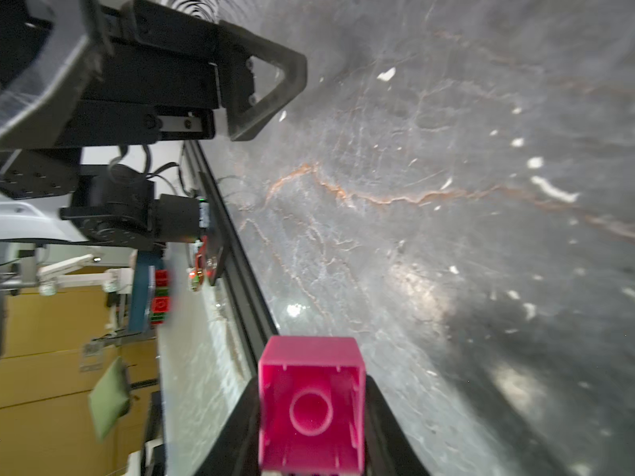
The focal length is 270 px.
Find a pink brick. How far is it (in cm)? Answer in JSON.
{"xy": [311, 395], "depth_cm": 8.1}
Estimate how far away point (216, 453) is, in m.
0.06
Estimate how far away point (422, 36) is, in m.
0.13
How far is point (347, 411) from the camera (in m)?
0.08
